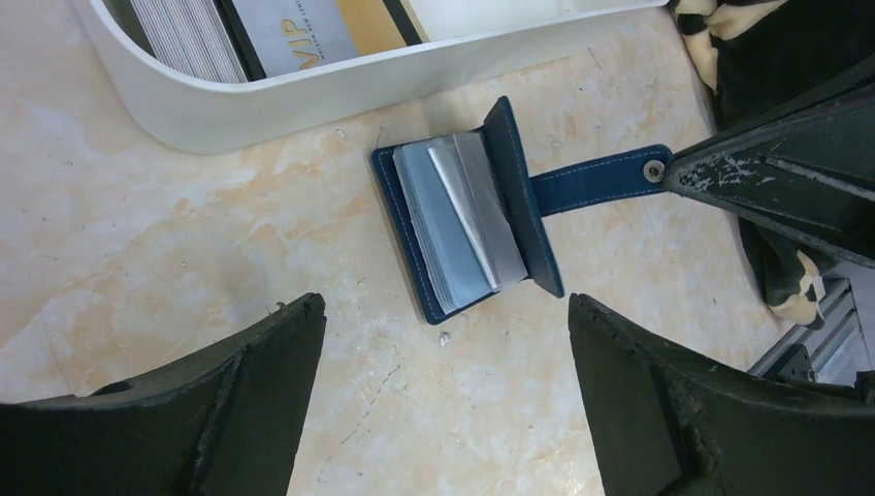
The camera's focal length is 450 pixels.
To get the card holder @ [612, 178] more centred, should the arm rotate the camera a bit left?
no
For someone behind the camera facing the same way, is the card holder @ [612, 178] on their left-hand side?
no
